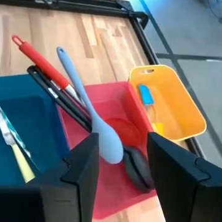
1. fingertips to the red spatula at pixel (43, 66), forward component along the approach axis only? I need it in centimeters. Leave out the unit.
28.8
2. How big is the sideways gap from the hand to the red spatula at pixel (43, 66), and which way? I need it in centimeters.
13.1 to the left
